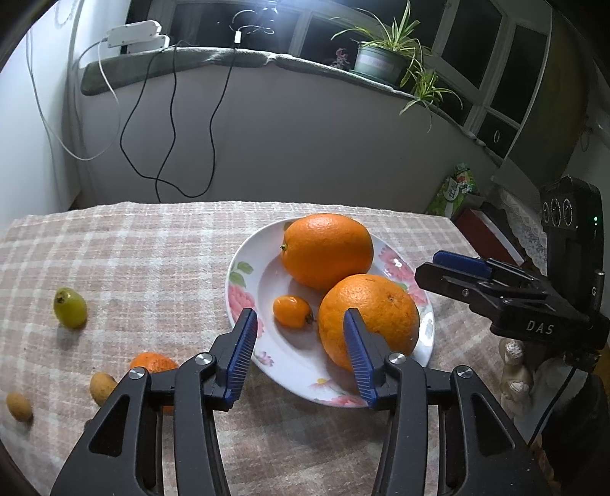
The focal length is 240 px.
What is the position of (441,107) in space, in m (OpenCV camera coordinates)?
(1.070, -1.111, 1.288)

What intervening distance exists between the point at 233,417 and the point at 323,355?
81 mm

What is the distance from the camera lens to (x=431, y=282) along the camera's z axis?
14.3 centimetres

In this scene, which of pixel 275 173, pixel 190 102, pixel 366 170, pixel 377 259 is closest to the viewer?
pixel 377 259

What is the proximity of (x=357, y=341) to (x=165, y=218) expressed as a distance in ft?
0.78

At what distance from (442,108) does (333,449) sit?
2.01 meters

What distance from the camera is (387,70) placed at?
455 mm

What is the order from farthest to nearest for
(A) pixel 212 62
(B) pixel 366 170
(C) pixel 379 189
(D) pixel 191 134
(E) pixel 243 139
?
(C) pixel 379 189
(B) pixel 366 170
(E) pixel 243 139
(D) pixel 191 134
(A) pixel 212 62

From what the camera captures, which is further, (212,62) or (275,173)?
(275,173)

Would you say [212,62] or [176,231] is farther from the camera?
[212,62]

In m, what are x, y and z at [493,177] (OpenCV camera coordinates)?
(0.932, -0.366, 0.807)

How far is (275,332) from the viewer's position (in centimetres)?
16.3

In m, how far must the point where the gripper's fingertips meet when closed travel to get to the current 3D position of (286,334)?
0.05

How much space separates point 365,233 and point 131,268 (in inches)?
8.34

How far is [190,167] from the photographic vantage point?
474 millimetres

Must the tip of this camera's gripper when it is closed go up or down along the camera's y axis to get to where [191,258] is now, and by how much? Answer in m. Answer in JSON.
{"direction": "up", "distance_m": 0.031}

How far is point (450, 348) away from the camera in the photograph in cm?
19.9

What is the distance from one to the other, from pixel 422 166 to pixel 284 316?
2.473ft

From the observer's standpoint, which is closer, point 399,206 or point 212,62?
point 212,62

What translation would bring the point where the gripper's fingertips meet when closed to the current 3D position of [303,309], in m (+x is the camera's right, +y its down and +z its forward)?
(0.002, 0.006, 0.037)

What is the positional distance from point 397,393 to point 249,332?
7.0cm

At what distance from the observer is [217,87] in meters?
0.36

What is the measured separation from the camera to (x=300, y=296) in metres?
0.20

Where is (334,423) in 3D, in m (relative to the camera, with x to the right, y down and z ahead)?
(0.023, 0.120, 0.133)

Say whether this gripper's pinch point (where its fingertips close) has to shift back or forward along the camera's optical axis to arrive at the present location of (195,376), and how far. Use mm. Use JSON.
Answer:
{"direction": "back", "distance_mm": 64}

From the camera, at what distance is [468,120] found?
1.38 metres

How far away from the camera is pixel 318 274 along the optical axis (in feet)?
0.58
